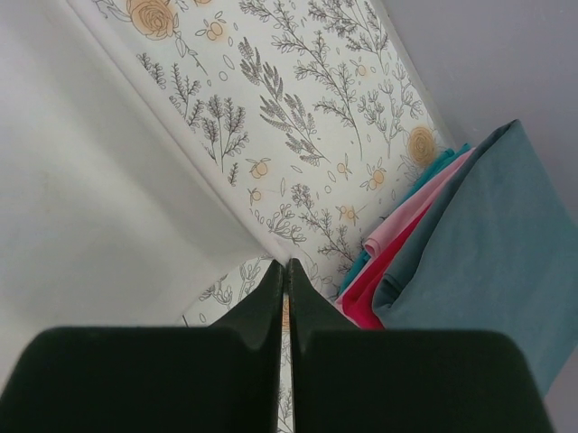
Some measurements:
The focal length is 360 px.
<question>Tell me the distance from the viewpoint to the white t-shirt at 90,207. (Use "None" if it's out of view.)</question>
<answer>Approximately 8.0 in.</answer>
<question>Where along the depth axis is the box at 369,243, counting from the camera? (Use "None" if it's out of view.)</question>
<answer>None</answer>
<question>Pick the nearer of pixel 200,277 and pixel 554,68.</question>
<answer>It's pixel 200,277.</answer>
